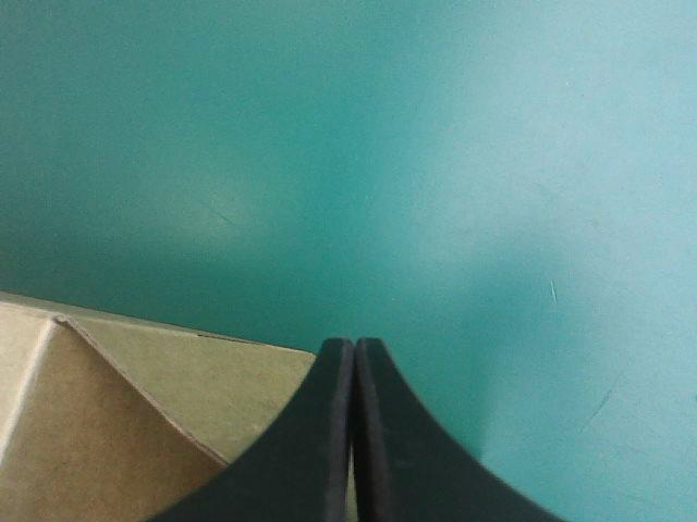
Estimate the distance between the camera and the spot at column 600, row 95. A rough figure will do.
26 cm
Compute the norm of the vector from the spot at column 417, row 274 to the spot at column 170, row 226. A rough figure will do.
15 cm
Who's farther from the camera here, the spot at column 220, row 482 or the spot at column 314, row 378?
the spot at column 314, row 378
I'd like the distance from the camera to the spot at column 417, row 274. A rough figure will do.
28 cm
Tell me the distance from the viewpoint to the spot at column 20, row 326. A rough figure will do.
13 cm
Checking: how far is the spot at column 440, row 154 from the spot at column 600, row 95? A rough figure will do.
8 cm
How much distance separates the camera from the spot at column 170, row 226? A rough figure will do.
33 cm
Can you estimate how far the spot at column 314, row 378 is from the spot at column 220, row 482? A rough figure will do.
3 cm
